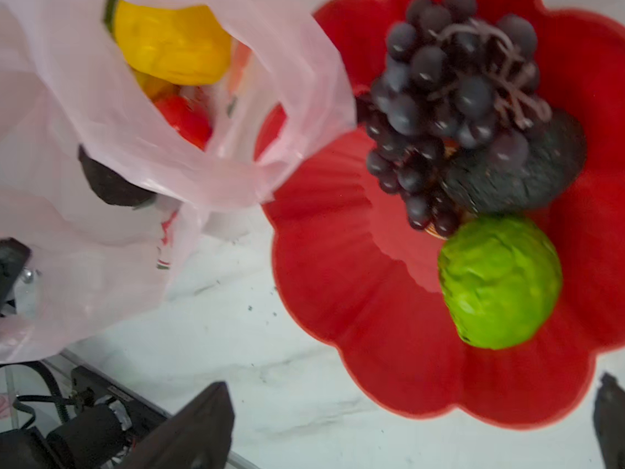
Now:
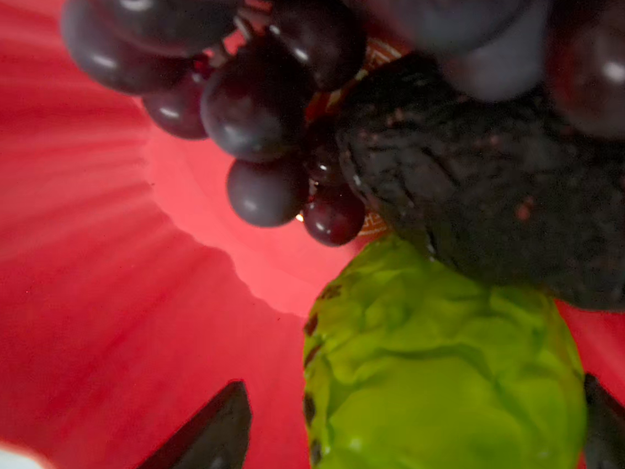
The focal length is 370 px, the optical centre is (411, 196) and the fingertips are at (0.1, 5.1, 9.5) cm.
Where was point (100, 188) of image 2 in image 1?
[355, 234]
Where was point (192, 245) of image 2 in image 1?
[389, 259]
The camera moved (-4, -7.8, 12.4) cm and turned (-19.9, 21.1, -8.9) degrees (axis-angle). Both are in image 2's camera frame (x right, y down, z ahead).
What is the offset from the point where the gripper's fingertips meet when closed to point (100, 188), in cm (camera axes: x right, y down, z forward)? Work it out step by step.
Same point in image 1: (355, 234)
Lens distortion: small, but non-square pixels can throw off triangulation
Estimated depth ≈ 11.7 cm
Right of the camera = (x − centre x) × depth ÷ focal length = (100 − 411) × 11.7 ÷ 370 = -9.8 cm
Down from the camera = (y − centre y) × depth ÷ focal length = (188 − 196) × 11.7 ÷ 370 = -0.3 cm
From the fingertips = (right, down, depth) − fingertips = (-9.8, -0.3, 11.7) − (0.1, 5.1, 9.5) = (-9.9, -5.4, 2.2) cm
Would closing now pinch that exact spot? no
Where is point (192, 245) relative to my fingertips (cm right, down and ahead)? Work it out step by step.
Same point in image 1: (389, 259)
Lens distortion: small
Without the rotation = (389, 259) rotated by (19.9, -21.1, 8.9) degrees = (241, 112)
Shift in y = 112 − 245 = -133 px
Pixels from centre = 112 − 196 = -84 px
Depth = (focal length × move down − pixels from centre × move ahead) ÷ shift = (370 × (-7.8) − (-84) × 12.4) ÷ (-133) = (-2886 − (-1041.6)) ÷ (-133) = -1844.4 ÷ (-133) = 13.9 cm
Right of the camera = (x − centre x) × depth ÷ focal length = (192 − 411) × 13.9 ÷ 370 = -8.2 cm
Down from the camera = (y − centre y) × depth ÷ focal length = (245 − 196) × 13.9 ÷ 370 = 1.8 cm
From the fingertips = (right, down, depth) − fingertips = (-8.2, 1.8, 13.9) − (0.1, 5.1, 9.5) = (-8.3, -3.3, 4.4) cm
Would closing now pinch that exact spot? no
